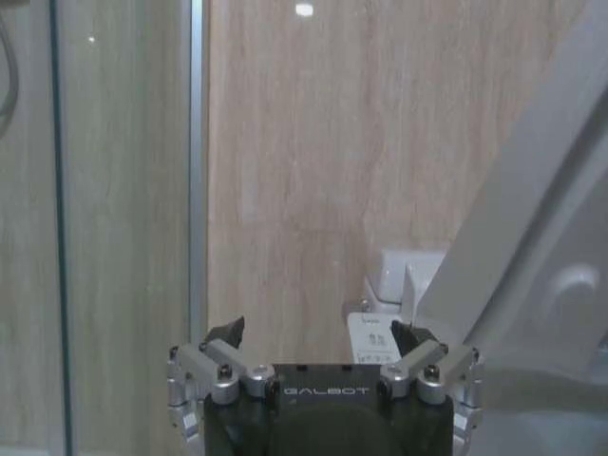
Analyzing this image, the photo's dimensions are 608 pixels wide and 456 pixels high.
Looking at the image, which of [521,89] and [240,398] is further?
[521,89]

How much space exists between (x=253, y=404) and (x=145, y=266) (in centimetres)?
74.8

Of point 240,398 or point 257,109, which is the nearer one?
point 240,398

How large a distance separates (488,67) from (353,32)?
309mm

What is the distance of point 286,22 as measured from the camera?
2.187ft

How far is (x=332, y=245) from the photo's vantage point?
2.233 feet

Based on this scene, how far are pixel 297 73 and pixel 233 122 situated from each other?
16.2 centimetres

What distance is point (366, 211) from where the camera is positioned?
69.2 centimetres

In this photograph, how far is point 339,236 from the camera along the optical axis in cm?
68.1

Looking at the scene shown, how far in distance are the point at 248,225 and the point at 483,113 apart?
55.9 cm

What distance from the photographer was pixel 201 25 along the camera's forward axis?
0.635m

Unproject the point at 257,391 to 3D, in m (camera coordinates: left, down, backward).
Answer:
(0.018, 0.044, -0.115)

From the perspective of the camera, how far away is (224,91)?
66.9 cm

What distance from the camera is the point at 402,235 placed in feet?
2.289

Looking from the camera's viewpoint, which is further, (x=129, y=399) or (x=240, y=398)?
(x=129, y=399)

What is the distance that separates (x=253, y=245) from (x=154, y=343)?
1.123 feet

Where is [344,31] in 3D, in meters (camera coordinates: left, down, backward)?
(-0.084, -0.333, -0.669)

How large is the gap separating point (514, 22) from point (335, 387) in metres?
0.818

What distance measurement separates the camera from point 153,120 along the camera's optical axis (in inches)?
28.12

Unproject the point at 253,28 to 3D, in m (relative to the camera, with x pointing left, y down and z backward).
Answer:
(0.115, -0.336, -0.666)

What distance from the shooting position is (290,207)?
677 mm
